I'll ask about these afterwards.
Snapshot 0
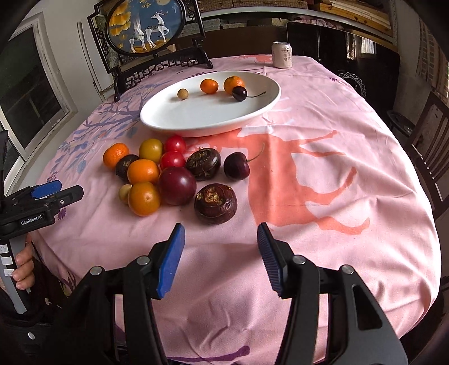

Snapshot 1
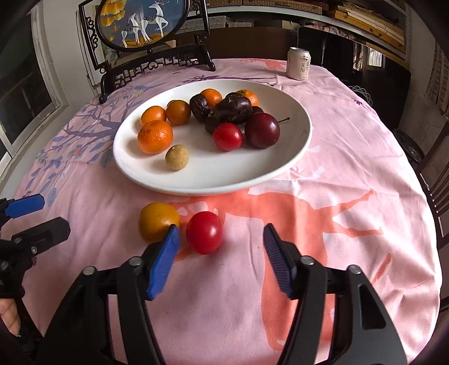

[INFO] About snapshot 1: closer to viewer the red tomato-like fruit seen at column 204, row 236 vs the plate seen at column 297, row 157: the red tomato-like fruit
